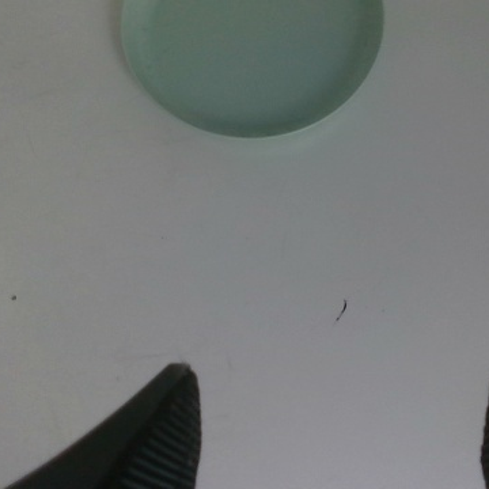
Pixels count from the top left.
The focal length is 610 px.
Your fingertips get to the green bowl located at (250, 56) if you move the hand 5.2 cm to the left, 4.8 cm up and 37.6 cm forward.
